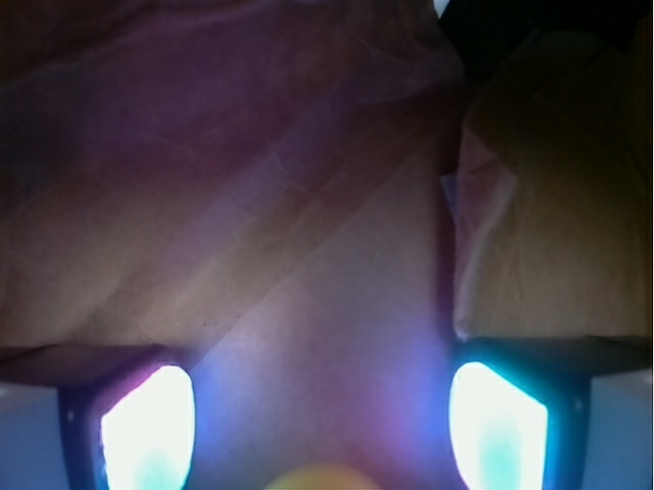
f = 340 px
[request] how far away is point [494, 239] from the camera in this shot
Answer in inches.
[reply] Somewhere near 2.7 in.
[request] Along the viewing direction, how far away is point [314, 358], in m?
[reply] That's 0.063 m.
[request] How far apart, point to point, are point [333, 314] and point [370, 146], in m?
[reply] About 0.038 m.
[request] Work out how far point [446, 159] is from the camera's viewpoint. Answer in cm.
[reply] 7.4 cm, roughly.
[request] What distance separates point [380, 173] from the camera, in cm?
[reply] Somewhere near 7.3 cm.
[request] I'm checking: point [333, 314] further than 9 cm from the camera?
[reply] No.
